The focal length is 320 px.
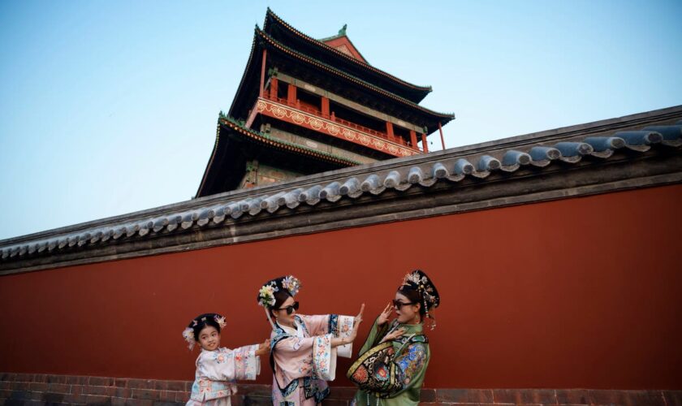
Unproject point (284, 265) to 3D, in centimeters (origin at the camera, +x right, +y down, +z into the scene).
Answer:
(-69, 77, 395)

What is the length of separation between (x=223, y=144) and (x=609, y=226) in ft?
33.4

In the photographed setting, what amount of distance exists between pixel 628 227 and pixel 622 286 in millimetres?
563

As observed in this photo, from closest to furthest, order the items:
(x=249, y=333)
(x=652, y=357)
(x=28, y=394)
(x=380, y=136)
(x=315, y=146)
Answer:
(x=652, y=357) → (x=249, y=333) → (x=28, y=394) → (x=315, y=146) → (x=380, y=136)

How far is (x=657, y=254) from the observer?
9.66ft

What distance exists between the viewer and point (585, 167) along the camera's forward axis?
3260 millimetres

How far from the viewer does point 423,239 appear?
139 inches

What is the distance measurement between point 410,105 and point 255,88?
25.7ft

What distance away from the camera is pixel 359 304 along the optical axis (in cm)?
350

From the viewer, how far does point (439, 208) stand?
357 centimetres

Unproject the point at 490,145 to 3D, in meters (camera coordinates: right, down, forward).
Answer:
(2.02, -0.77, 4.38)

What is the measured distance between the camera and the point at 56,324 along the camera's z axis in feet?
16.3

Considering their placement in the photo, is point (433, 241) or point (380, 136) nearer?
point (433, 241)

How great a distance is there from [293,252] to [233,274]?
86 centimetres

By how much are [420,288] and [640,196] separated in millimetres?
2425

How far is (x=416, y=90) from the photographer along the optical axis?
1812 centimetres

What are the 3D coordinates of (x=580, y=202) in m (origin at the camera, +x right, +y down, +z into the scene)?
(2.40, 0.00, 3.25)

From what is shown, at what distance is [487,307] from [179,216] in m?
4.07

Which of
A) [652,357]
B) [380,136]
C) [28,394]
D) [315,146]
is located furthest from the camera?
[380,136]

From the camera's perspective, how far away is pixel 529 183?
11.1 ft

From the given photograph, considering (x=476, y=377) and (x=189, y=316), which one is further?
(x=189, y=316)

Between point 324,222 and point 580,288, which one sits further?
point 324,222

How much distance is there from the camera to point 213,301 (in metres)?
4.11
